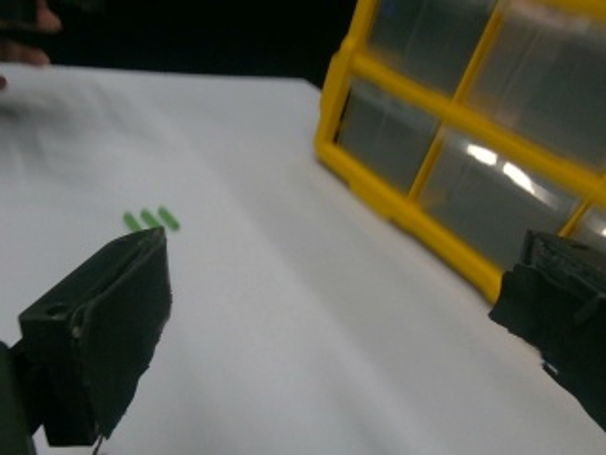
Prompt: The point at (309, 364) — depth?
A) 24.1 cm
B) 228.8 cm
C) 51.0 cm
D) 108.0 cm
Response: A

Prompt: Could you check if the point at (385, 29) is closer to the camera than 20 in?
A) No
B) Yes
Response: B

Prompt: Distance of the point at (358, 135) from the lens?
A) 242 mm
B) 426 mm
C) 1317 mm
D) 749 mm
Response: B

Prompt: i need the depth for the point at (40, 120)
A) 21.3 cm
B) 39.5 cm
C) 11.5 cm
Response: B

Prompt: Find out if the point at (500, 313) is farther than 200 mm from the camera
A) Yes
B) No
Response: B

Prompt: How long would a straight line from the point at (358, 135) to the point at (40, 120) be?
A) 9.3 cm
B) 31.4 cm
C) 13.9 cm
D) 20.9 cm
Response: B

